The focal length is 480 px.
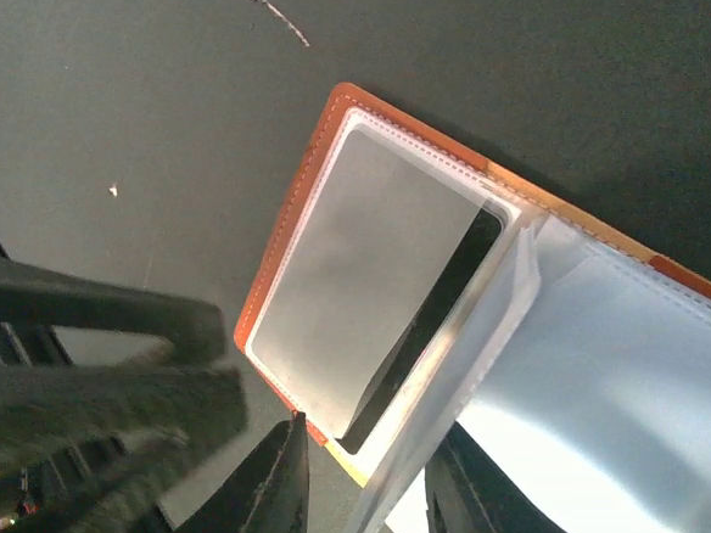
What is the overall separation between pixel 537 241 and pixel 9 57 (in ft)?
1.254

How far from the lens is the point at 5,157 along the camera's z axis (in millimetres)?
339

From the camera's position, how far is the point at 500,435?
0.114m

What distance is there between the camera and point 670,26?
0.335 feet

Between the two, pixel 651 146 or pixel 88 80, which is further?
pixel 88 80

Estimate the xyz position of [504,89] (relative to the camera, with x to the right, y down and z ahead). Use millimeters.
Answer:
(38, -46, 123)

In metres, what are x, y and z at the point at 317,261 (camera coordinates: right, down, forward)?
(-0.012, -0.002, 0.153)

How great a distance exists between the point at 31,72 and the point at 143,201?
0.162 m

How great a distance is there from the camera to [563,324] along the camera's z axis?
105 millimetres

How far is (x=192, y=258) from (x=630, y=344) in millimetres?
167

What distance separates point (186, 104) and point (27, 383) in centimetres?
15.3

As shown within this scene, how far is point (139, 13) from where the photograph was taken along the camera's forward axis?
227mm

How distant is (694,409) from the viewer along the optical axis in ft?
0.300

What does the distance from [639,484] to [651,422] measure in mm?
14

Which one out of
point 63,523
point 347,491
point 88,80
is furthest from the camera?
point 88,80

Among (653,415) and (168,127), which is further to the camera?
(168,127)

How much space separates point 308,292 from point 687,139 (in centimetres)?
10.8

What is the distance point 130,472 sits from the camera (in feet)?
0.329

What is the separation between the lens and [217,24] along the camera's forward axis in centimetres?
19.2

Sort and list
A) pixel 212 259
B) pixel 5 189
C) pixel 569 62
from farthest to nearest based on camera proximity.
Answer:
pixel 5 189
pixel 212 259
pixel 569 62

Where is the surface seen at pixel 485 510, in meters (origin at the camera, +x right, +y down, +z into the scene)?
(0.016, 0.030, 0.058)

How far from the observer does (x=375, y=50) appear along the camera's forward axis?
0.147m
